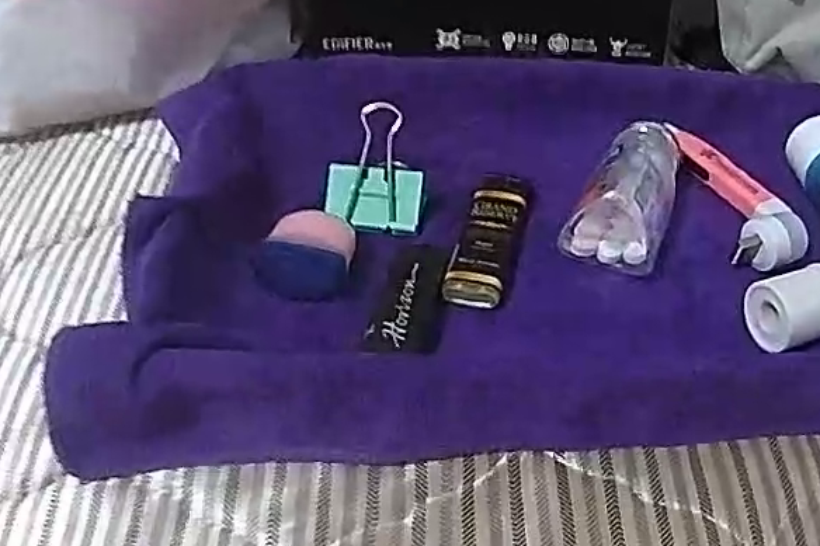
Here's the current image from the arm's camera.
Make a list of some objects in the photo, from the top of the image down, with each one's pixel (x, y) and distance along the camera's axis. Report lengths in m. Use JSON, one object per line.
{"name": "teal binder clip", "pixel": [386, 197], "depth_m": 0.360}
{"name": "clear plastic bottle", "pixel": [619, 222], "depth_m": 0.338}
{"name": "pink utility knife", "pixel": [772, 237], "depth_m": 0.343}
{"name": "pink blue makeup sponge", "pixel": [306, 254], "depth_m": 0.324}
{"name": "black gold bottle", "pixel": [478, 274], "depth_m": 0.334}

